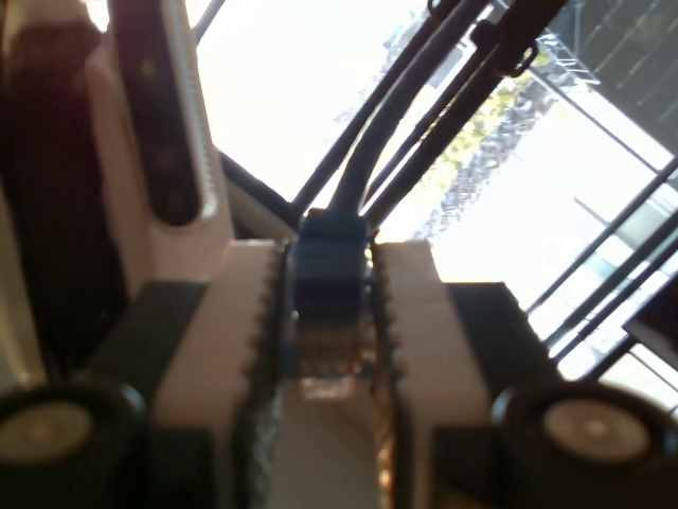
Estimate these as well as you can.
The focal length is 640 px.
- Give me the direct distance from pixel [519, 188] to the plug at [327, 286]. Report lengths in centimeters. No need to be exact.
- Approximately 343 cm.
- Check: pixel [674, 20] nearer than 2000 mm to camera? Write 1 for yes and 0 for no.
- 0
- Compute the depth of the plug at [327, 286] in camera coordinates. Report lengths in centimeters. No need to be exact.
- Around 11 cm.
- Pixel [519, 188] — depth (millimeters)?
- Maybe 3385 mm.
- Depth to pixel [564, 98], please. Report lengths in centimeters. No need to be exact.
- The depth is 318 cm.
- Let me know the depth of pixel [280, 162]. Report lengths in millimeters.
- I'd estimate 3197 mm.
